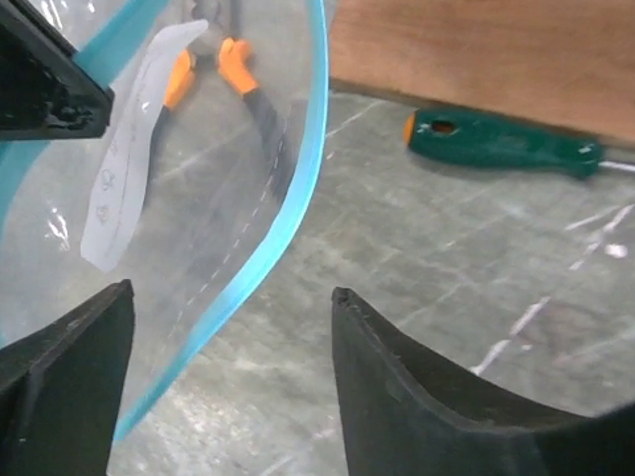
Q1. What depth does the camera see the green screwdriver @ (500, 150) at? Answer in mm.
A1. ~277 millimeters

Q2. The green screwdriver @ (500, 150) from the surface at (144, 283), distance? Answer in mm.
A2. ~195 millimeters

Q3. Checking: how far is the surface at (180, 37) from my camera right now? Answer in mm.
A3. ~323 millimeters

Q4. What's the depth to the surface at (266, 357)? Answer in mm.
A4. ~294 millimeters

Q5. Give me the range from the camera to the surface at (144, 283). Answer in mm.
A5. ~310 millimeters

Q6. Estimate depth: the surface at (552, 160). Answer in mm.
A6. ~276 millimeters

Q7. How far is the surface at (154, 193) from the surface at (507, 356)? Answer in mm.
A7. ~201 millimeters

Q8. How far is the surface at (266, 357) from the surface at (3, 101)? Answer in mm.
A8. ~191 millimeters

